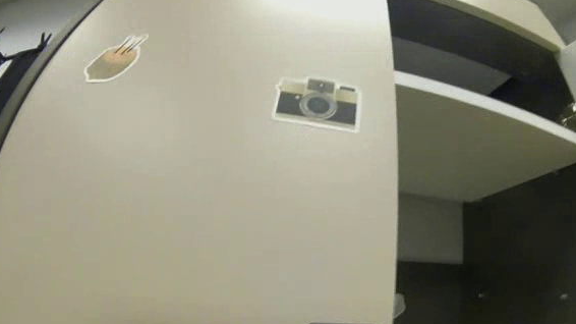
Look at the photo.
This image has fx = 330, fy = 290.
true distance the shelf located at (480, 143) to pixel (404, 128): 7.9 cm.
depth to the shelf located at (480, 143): 27.3 cm.
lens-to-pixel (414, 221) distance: 47.2 cm.
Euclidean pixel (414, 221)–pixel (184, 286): 41.6 cm.
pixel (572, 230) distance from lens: 24.2 cm.
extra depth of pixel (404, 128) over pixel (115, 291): 14.2 cm.
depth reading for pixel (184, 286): 14.1 cm.
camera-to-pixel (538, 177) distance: 31.5 cm.
